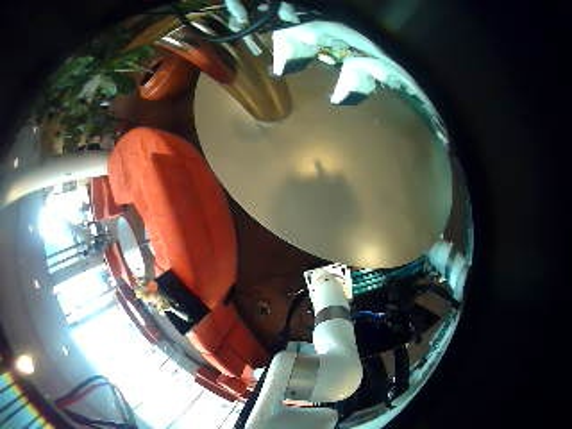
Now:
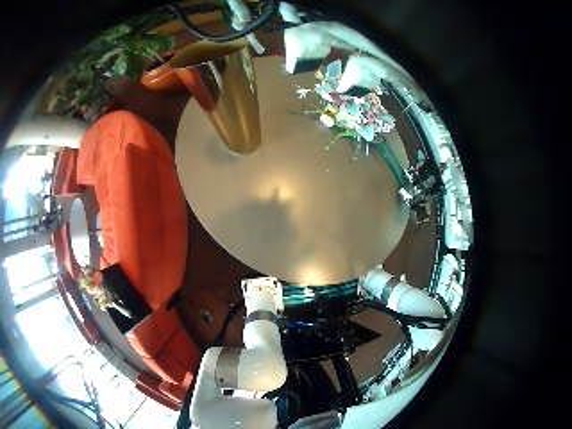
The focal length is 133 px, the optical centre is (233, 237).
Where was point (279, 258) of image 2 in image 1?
[347, 240]
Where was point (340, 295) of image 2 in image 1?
[409, 276]
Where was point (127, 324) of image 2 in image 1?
[186, 326]
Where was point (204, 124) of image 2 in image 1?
[219, 106]
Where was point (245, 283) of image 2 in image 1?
[309, 274]
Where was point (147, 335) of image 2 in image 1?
[206, 333]
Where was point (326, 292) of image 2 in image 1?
[395, 273]
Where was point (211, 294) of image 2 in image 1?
[267, 285]
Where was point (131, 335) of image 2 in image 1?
[190, 334]
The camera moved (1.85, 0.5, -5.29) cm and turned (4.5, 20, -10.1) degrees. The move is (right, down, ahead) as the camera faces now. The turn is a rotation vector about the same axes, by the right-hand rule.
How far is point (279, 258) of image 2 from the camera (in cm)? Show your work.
Match in image 1: (347, 240)
Lens distortion: too large to triangulate
Depth by eye: about 36.0 cm
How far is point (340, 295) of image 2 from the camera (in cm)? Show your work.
Match in image 1: (409, 276)
Lens distortion: too large to triangulate
Depth by eye: about 40.3 cm
